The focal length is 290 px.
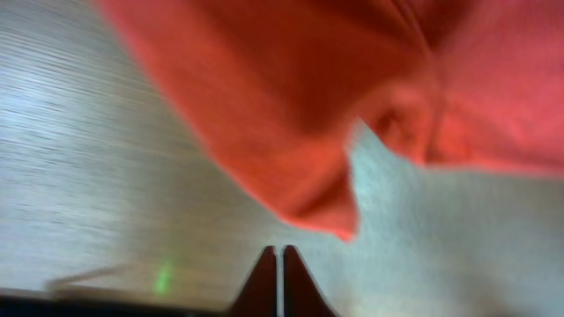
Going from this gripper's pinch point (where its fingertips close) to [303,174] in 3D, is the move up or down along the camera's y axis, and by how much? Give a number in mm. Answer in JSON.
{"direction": "up", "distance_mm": 24}

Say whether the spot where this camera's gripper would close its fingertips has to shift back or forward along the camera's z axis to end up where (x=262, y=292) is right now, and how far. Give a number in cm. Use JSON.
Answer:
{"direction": "back", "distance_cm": 3.1}

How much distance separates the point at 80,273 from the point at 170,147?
0.173m

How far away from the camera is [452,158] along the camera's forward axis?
6.93 inches

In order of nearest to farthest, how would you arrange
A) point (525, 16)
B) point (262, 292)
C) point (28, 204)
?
point (262, 292) → point (525, 16) → point (28, 204)

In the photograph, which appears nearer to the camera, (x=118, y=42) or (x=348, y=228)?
(x=118, y=42)

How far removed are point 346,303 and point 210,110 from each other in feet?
0.823

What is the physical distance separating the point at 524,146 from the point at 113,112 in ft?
0.786

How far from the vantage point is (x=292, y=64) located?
13.7 centimetres

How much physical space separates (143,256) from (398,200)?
205mm

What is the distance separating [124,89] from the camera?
144mm

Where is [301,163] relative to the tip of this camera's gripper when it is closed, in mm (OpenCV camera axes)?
(12, -31, 76)

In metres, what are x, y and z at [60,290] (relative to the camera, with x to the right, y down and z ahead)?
(-0.208, 0.122, 0.263)

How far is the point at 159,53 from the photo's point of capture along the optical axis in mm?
132

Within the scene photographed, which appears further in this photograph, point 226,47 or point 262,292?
point 226,47

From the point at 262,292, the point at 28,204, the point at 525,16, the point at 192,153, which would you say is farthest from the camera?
the point at 28,204

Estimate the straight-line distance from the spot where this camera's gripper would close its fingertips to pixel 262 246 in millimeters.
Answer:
139

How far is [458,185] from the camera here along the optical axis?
19.3 cm

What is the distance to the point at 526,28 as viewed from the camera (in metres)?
0.129

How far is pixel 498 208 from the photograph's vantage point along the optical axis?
209 mm

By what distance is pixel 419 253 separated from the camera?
0.242 meters

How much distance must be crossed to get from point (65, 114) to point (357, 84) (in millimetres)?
154

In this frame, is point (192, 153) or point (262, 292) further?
point (192, 153)

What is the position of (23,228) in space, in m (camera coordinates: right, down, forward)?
(-0.190, 0.051, 0.207)

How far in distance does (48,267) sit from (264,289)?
26.8cm

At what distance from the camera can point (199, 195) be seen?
0.191 metres

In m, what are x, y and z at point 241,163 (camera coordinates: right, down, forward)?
(-0.025, 0.003, 0.173)
